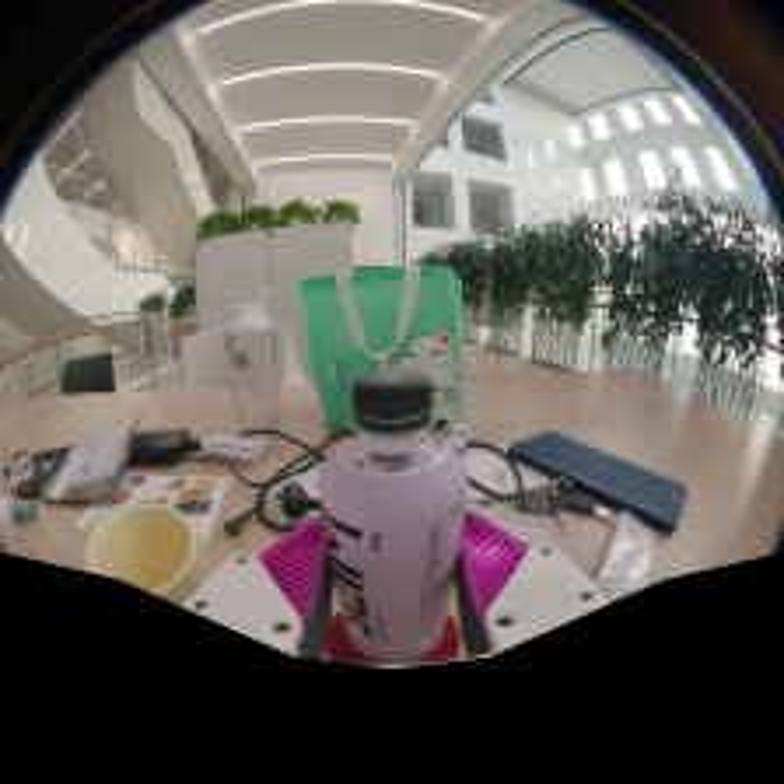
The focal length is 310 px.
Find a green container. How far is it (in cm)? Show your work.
Location: (344, 348)
Endpoints: (308, 350), (459, 341)
Size in the image = √((459 - 308)² + (350 - 341)²) = 151 px
Real size ≈ 24.1 cm
Distance = focal length · real size / size in the image = 310 · 24.1 / 151 = 49.5 cm
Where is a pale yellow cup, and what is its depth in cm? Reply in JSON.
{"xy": [169, 568], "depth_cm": 15.1}
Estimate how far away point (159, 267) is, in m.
4.044
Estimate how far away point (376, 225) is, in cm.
653.2
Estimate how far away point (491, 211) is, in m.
5.353
